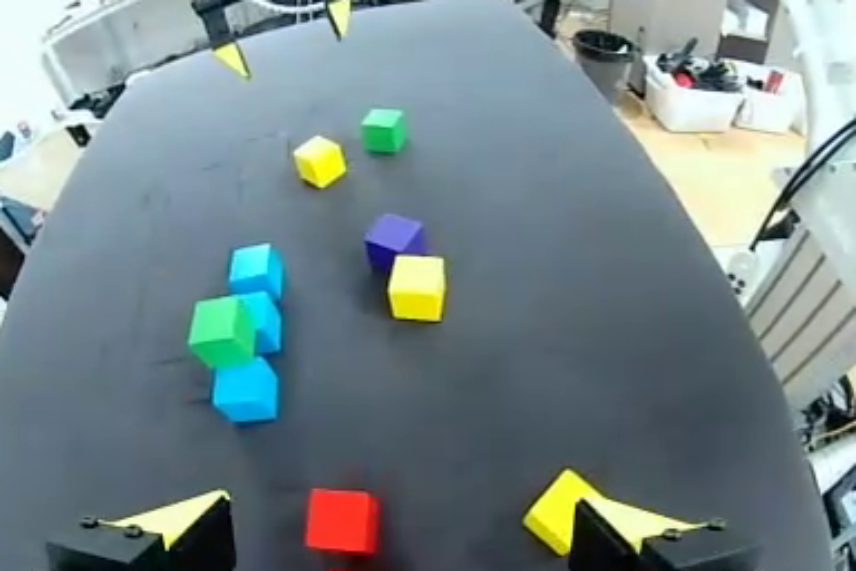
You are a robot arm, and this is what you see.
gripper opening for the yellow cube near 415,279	0.034 metres
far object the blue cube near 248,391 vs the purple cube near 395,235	The purple cube
